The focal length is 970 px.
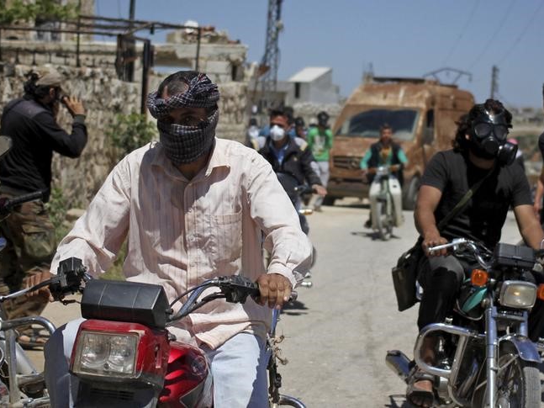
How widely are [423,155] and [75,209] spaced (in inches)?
451

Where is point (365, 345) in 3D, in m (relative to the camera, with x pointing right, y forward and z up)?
(0.77, 7.97, -1.16)

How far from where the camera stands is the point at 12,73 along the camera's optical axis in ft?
39.8

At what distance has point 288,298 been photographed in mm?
3290

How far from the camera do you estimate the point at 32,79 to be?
7426 mm

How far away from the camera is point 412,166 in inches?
831

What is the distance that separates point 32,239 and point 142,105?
735 centimetres

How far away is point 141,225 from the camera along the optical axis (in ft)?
12.6

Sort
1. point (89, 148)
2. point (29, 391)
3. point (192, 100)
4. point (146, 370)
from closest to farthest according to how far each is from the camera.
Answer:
point (146, 370)
point (192, 100)
point (29, 391)
point (89, 148)

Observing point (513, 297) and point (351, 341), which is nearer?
point (513, 297)

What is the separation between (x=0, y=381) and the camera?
438cm

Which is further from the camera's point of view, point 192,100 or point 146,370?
point 192,100

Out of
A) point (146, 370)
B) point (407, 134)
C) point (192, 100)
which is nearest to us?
point (146, 370)

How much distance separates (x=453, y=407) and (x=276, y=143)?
211 inches

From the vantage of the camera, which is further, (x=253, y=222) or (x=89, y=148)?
(x=89, y=148)

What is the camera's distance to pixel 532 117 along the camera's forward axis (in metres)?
65.6

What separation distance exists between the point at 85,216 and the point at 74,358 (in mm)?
1122

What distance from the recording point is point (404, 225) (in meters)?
18.0

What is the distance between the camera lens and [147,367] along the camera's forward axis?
2.78 meters

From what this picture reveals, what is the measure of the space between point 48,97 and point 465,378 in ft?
12.8

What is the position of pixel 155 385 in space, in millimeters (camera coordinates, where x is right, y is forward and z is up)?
(-341, 2819, -531)

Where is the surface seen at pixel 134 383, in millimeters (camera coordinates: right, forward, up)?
(-395, 2760, -512)

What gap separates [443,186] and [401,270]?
0.59m
